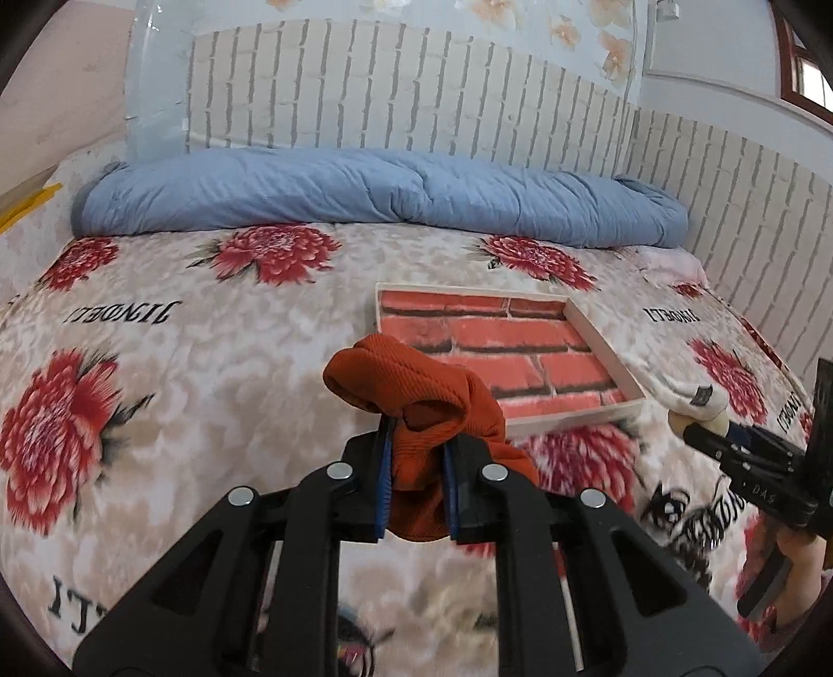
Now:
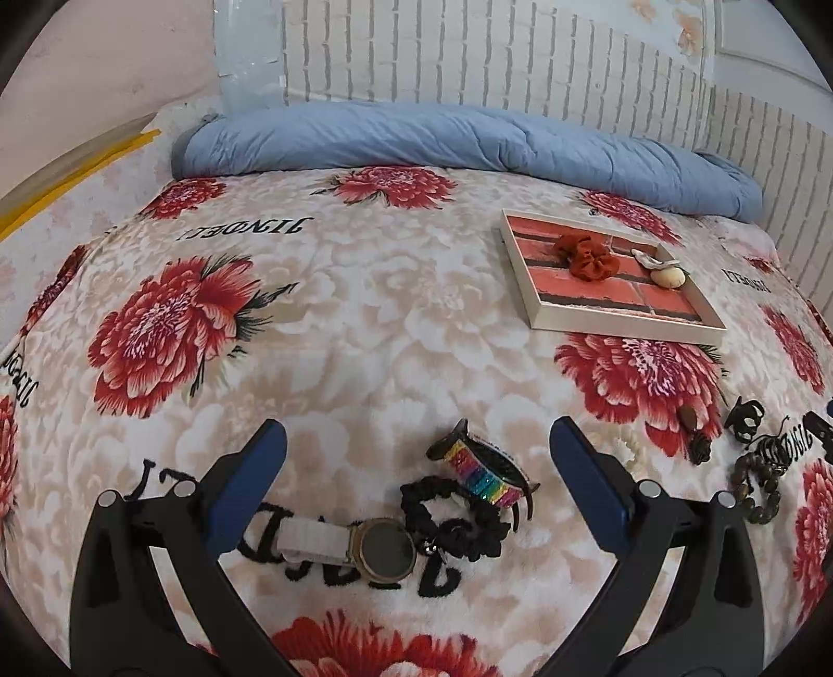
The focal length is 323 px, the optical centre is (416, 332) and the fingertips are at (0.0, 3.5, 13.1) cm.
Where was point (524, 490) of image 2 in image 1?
[367, 645]
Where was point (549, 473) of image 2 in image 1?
[405, 621]
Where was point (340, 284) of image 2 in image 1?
[191, 396]
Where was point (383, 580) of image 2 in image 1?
out of view
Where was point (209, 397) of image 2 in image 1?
[86, 524]
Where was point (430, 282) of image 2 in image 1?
[280, 393]
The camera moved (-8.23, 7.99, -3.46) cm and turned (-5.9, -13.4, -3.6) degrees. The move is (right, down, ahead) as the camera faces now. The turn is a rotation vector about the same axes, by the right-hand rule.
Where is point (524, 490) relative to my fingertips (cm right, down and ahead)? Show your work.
Same point in image 1: (367, 645)
Lens distortion: too large to triangulate
Depth by eye ~ 18.7 cm
Right of the camera ~ 7.2 cm
Down from the camera ~ 10.5 cm
From the fingertips = (right, down, depth) - fingertips = (7.2, 10.5, 18.7) - (0.0, 3.5, 13.1) = (7.2, 7.0, 5.6) cm
Between the fingers? no
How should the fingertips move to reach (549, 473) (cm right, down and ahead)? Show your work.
Same point in image 1: (405, 621)
Lens distortion: too large to triangulate
Depth by eye ~ 21.3 cm
Right of the camera ~ 10.1 cm
Down from the camera ~ 10.8 cm
From the fingertips = (right, down, depth) - fingertips = (10.1, 10.8, 21.3) - (0.0, 3.5, 13.1) = (10.1, 7.3, 8.2) cm
Between the fingers? no
